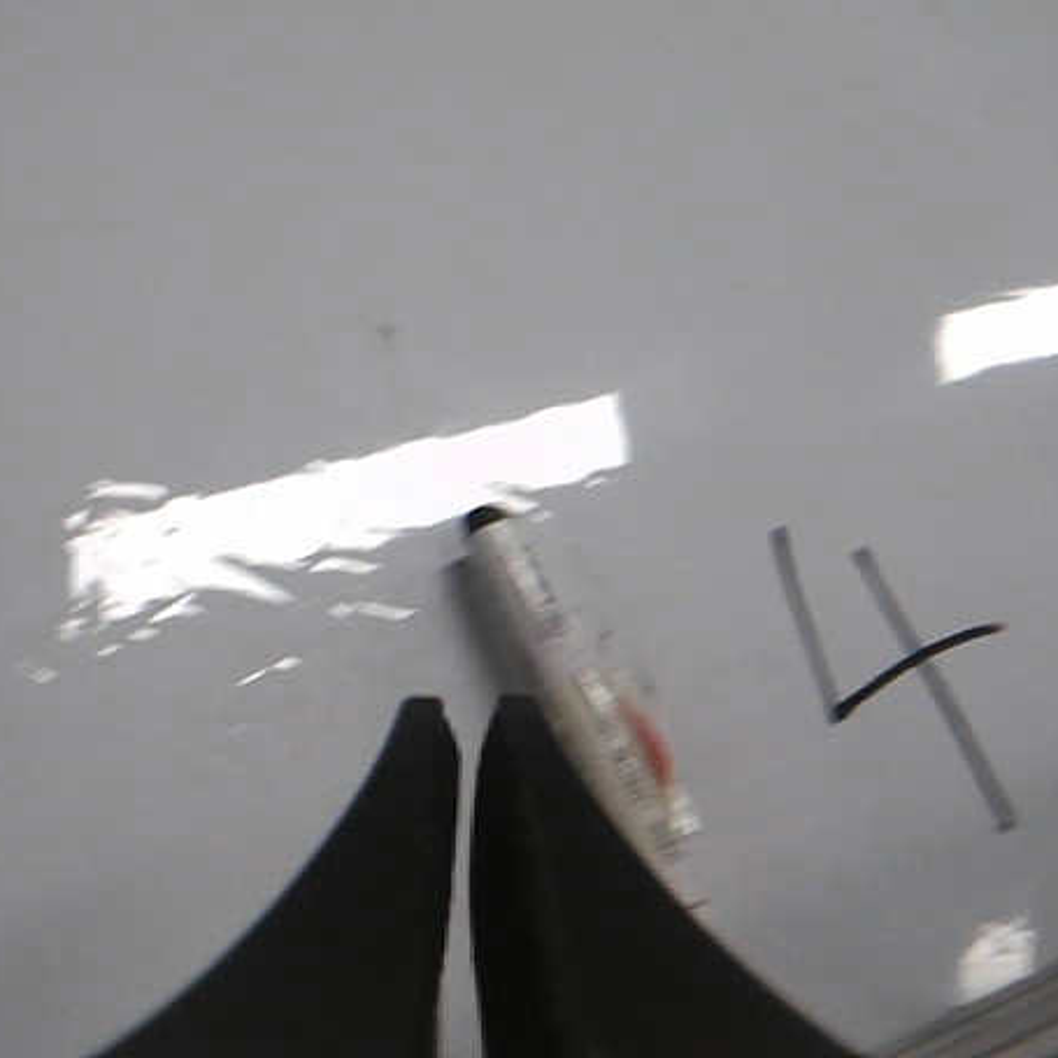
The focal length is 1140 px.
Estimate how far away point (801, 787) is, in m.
0.290
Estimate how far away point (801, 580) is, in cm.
32.1
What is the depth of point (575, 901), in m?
0.078
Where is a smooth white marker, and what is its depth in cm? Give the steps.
Position in the image: (591, 698)
Edge pixels: (479, 507), (678, 856)
Size in the image = √((678 − 479)² + (856 − 507)²) = 402 px
Real size ≈ 9.9 cm
Distance from the camera = focal length × real size / size in the image = 1140 × 9.9 / 402 = 28.1 cm
